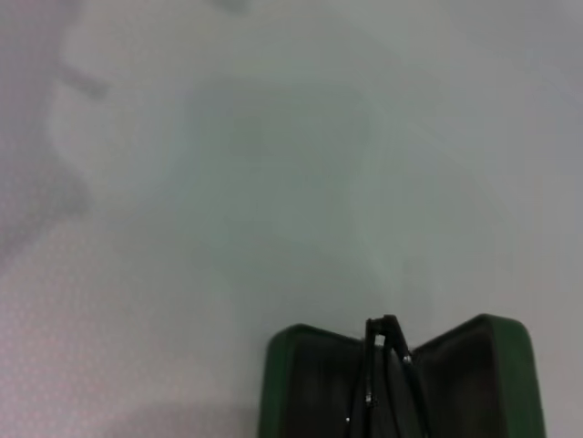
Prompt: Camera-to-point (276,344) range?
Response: 219 millimetres

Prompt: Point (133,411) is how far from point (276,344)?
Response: 59 millimetres

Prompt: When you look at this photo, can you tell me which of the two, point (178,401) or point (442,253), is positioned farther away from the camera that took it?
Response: point (442,253)

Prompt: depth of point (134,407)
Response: 187 millimetres

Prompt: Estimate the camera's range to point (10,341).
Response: 173 millimetres

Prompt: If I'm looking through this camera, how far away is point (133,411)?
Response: 186 millimetres

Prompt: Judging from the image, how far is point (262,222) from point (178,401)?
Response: 84 millimetres

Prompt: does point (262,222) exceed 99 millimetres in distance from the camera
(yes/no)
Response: yes

